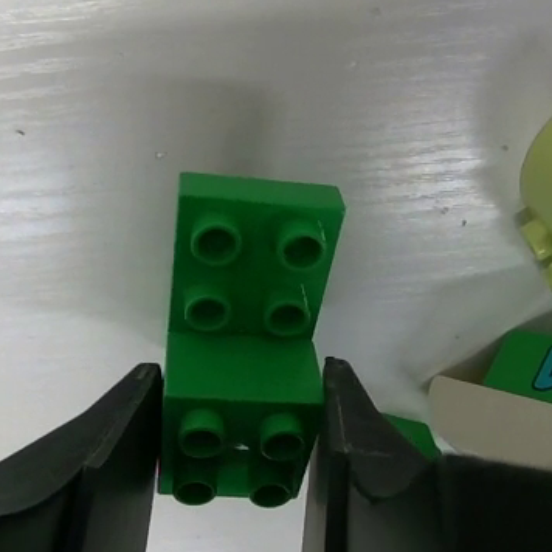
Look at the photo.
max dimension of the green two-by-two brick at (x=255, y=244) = 67 millimetres.
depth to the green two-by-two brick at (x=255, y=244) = 116 millimetres.
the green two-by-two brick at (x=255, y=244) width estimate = 31 millimetres.
